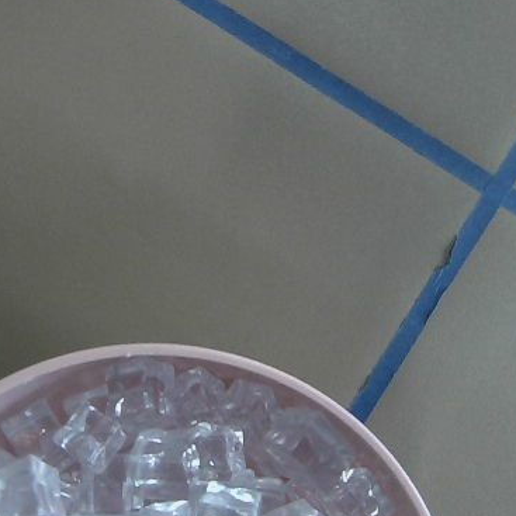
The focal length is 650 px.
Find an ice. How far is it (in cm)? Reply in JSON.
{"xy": [90, 435], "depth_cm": 24.7}
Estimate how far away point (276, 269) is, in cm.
30.6
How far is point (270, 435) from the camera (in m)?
0.246
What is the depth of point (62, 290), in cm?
30.2
